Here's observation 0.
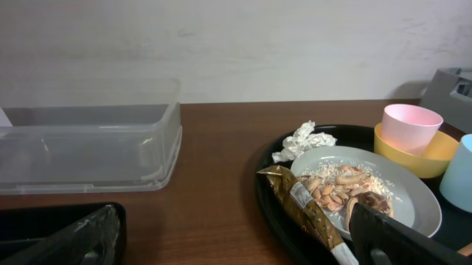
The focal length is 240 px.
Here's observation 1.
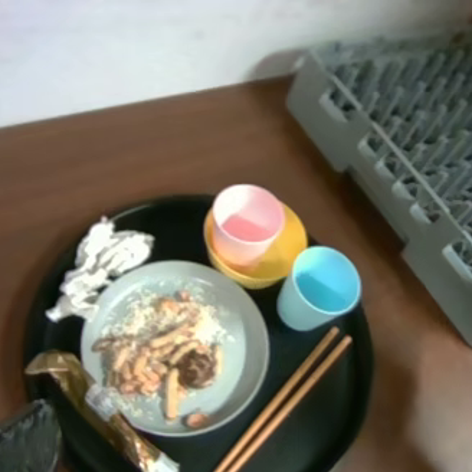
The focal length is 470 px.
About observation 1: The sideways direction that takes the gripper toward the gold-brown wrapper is left.
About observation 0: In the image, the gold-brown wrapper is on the right.
